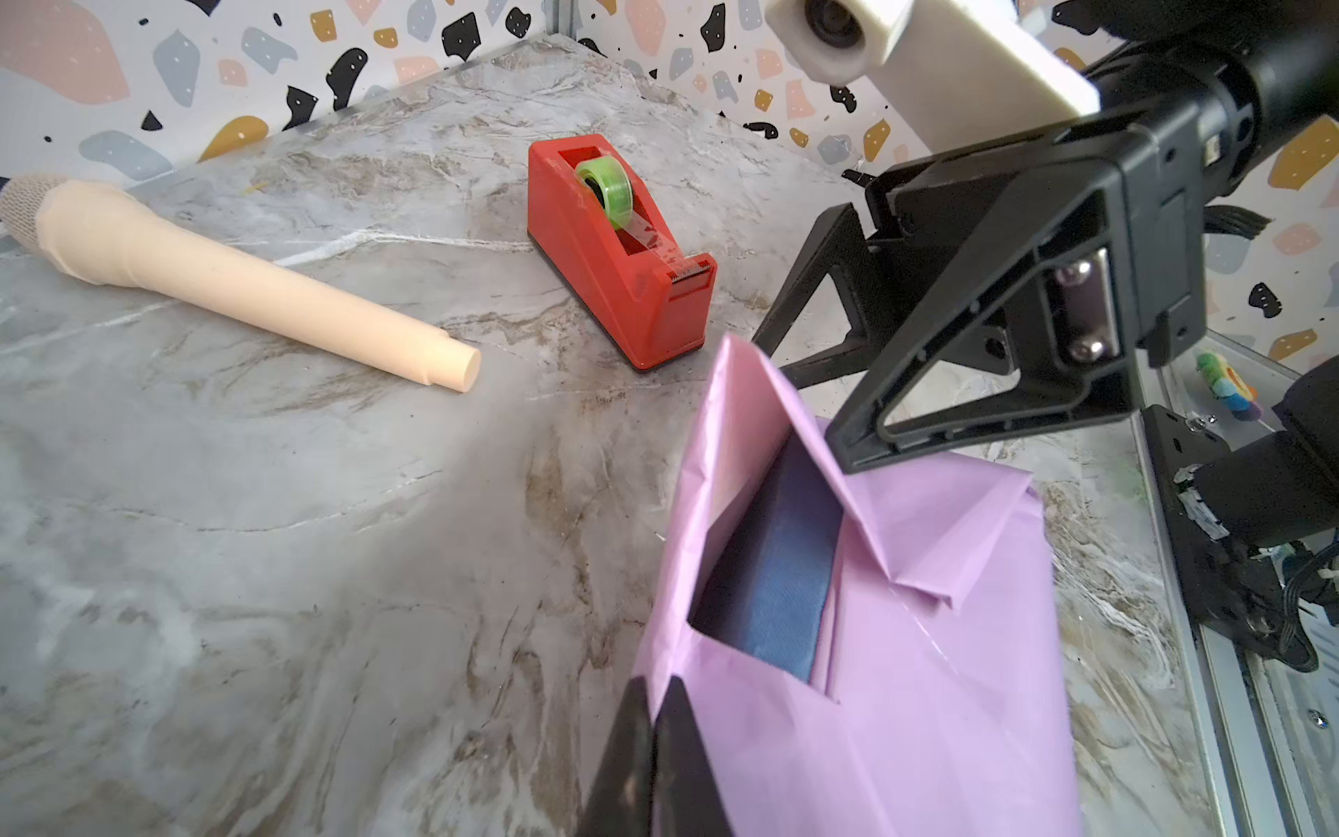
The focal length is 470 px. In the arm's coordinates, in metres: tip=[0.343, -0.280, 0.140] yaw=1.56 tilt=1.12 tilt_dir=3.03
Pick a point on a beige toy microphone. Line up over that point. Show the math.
Beige toy microphone: at (258, 289)
Spot straight below the gripper: (595, 769)
Error right in the picture ≈ -0.194 m
Error up in the picture ≈ 0.195 m
Picture right, in the arm's axes = (cos(yaw), sin(yaw)) = (cos(1.56), sin(1.56)) = (0.011, 1.000)
Picture up, in the arm's axes = (-sin(yaw), cos(yaw)) = (-1.000, 0.011)
Move = error right × picture right + error up × picture up = -0.194 × (0.011, 1.000) + 0.195 × (-1.000, 0.011) = (-0.197, -0.192) m
Target = tip + move = (0.343, -0.280) + (-0.197, -0.192) = (0.146, -0.472) m
Distance to move = √((-0.197)² + (-0.192)²) = 0.275 m
Lined up already (within 0.02 m)? 0.275 ≥ 0.02, so no
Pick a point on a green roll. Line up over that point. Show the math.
Green roll: at (602, 172)
Spot straight below the gripper: (595, 769)
Error right in the picture ≈ -0.024 m
Error up in the picture ≈ 0.284 m
Picture right, in the arm's axes = (cos(yaw), sin(yaw)) = (cos(1.56), sin(1.56)) = (0.011, 1.000)
Picture up, in the arm's axes = (-sin(yaw), cos(yaw)) = (-1.000, 0.011)
Move = error right × picture right + error up × picture up = -0.024 × (0.011, 1.000) + 0.284 × (-1.000, 0.011) = (-0.284, -0.021) m
Target = tip + move = (0.343, -0.280) + (-0.284, -0.021) = (0.059, -0.301) m
Distance to move = √((-0.284)² + (-0.021)²) = 0.285 m
Lined up already (within 0.02 m)? 0.285 ≥ 0.02, so no
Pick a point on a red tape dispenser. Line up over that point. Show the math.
Red tape dispenser: at (597, 224)
Spot straight below the gripper: (595, 769)
Error right in the picture ≈ -0.024 m
Error up in the picture ≈ 0.261 m
Picture right, in the arm's axes = (cos(yaw), sin(yaw)) = (cos(1.56), sin(1.56)) = (0.011, 1.000)
Picture up, in the arm's axes = (-sin(yaw), cos(yaw)) = (-1.000, 0.011)
Move = error right × picture right + error up × picture up = -0.024 × (0.011, 1.000) + 0.261 × (-1.000, 0.011) = (-0.261, -0.021) m
Target = tip + move = (0.343, -0.280) + (-0.261, -0.021) = (0.082, -0.301) m
Distance to move = √((-0.261)² + (-0.021)²) = 0.262 m
Lined up already (within 0.02 m)? 0.262 ≥ 0.02, so no
